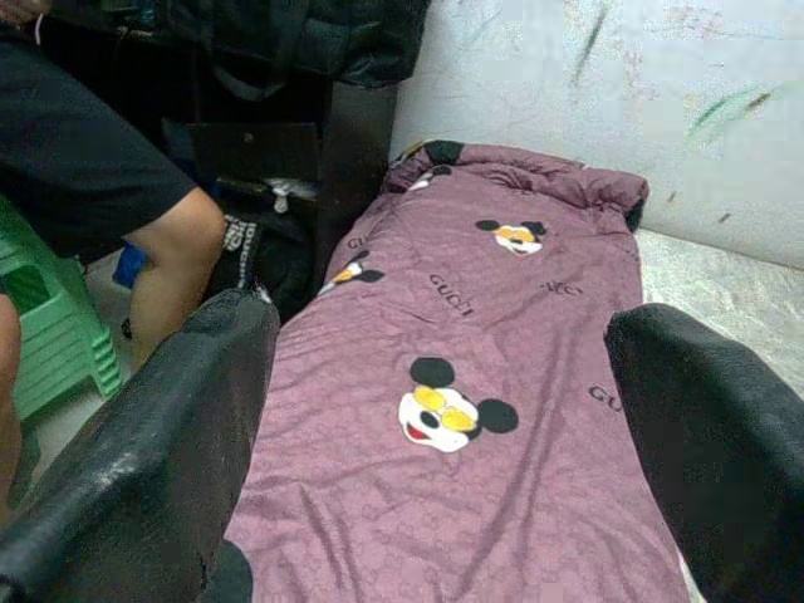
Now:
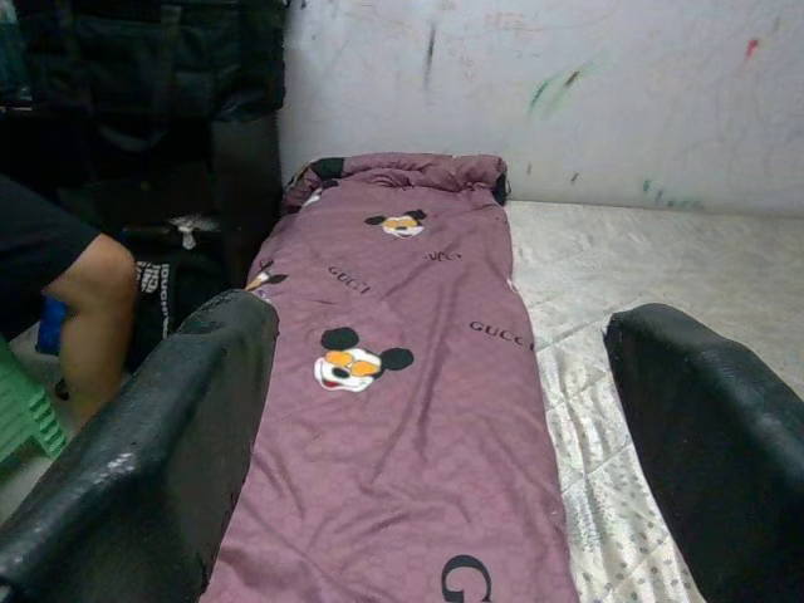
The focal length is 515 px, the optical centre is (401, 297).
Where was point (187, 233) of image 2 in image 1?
[281, 196]
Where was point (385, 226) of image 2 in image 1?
[497, 235]
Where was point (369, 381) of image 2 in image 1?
[463, 440]
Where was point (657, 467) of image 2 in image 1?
on the gripper
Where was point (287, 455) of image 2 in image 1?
[354, 526]
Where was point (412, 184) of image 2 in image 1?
[534, 189]
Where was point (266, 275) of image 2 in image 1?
[359, 268]
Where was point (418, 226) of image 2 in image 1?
[536, 243]
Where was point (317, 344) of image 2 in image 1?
[405, 374]
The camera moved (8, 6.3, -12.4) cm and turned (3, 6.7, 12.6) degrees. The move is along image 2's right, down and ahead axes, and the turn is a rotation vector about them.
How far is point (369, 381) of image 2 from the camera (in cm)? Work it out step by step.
Same point in image 1: (463, 440)
Lens distortion: small
Corrected for the turn = (463, 440) rotated by (-3, -6.7, -12.6) degrees = (436, 457)
Disparity in y = 457 − 381 = 76 px
Pixels from centre = 457 − 297 = 160 px
Depth = (focal length × move down − pixels from centre × move ahead) ÷ disparity = (515 × 6.3 − 160 × (-12.4)) ÷ 76 = (3244.5 − (-1984)) ÷ 76 = 5228.5 ÷ 76 = 68.8 cm
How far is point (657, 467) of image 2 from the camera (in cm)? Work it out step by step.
Same point in image 1: it moves with the camera, so can't triangulate
Depth by eye ≈ 8.6 cm
